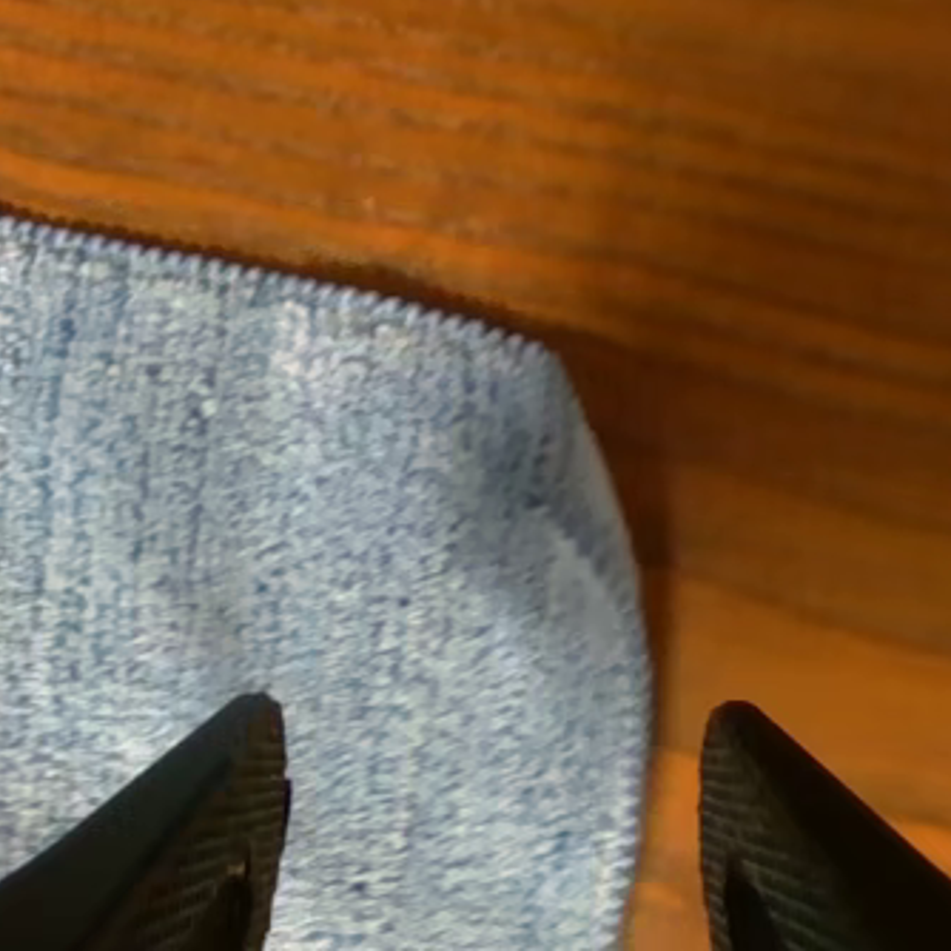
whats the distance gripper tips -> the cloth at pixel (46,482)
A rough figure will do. 3 in
